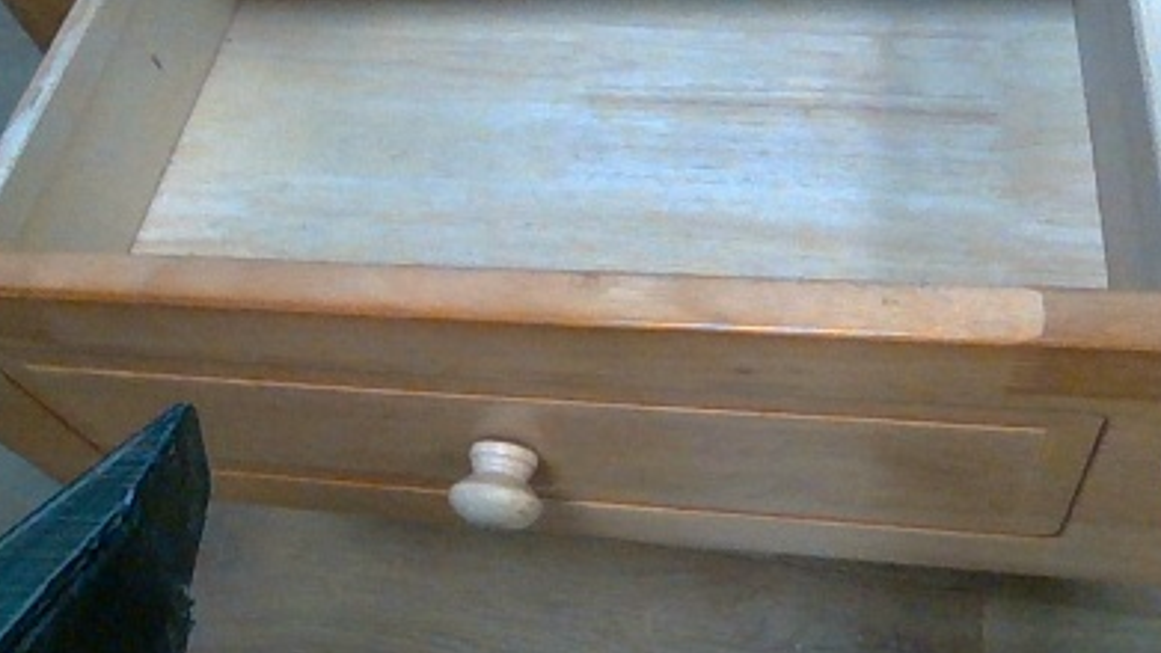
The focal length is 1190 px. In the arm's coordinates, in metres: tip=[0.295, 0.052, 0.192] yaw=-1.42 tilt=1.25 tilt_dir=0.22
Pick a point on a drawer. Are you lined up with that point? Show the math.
Drawer: at (755, 188)
Where the gripper would land if it went straight down: below the picture
Gap right in the picture ≈ 0.008 m
Gap up in the picture ≈ 0.212 m
Picture right, in the arm's axes = (cos(yaw), sin(yaw)) = (cos(-1.42), sin(-1.42)) = (0.150, -0.989)
Picture up, in the arm's axes = (-sin(yaw), cos(yaw)) = (0.989, 0.150)
Move = gap right × picture right + gap up × picture up = 0.008 × (0.150, -0.989) + 0.212 × (0.989, 0.150) = (0.211, 0.024) m
New position = tip + move = (0.295, 0.052) + (0.211, 0.024) = (0.506, 0.076) m
Distance to move = √(0.211² + 0.024²) = 0.212 m
Lined up (within 0.02 m)? 0.212 ≥ 0.02, so no
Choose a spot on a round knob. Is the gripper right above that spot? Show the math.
Round knob: at (497, 500)
Where the gripper would land if it went straight down: below the picture
Gap right in the picture ≈ -0.067 m
Gap up in the picture ≈ 0.088 m
Picture right, in the arm's axes = (cos(yaw), sin(yaw)) = (cos(-1.42), sin(-1.42)) = (0.150, -0.989)
Picture up, in the arm's axes = (-sin(yaw), cos(yaw)) = (0.989, 0.150)
Move = gap right × picture right + gap up × picture up = -0.067 × (0.150, -0.989) + 0.088 × (0.989, 0.150) = (0.077, 0.079) m
New position = tip + move = (0.295, 0.052) + (0.077, 0.079) = (0.372, 0.131) m
Distance to move = √(0.077² + 0.079²) = 0.110 m
Lined up (within 0.02 m)? 0.110 ≥ 0.02, so no
